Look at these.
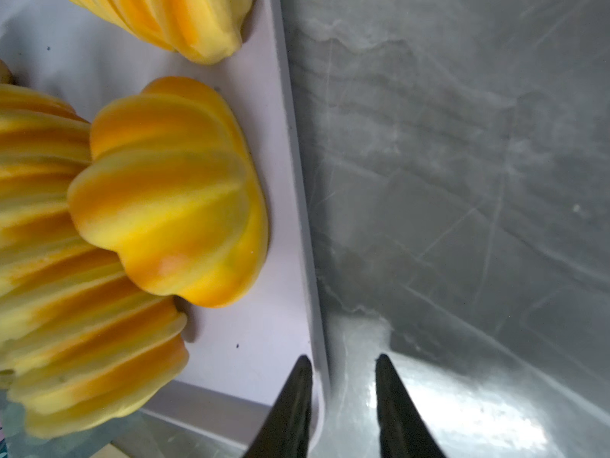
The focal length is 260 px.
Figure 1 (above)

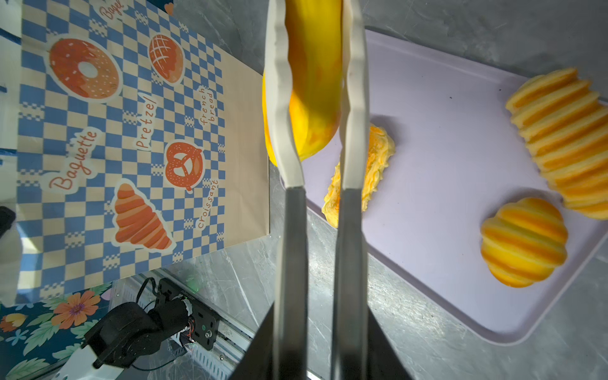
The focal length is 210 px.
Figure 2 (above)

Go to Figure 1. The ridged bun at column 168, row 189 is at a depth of 98 mm.
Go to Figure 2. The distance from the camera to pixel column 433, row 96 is 291 mm.
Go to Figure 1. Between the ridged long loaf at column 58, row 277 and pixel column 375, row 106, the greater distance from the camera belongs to the ridged long loaf at column 58, row 277.
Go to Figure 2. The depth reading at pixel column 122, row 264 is 201 mm.
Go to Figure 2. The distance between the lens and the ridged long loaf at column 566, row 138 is 206 mm.
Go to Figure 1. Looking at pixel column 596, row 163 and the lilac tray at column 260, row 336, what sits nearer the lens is pixel column 596, row 163.
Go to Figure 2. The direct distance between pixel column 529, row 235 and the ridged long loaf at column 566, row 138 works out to 95 mm.
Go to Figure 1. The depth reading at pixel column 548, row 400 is 76 mm.
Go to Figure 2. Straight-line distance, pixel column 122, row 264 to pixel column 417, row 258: 333 mm.
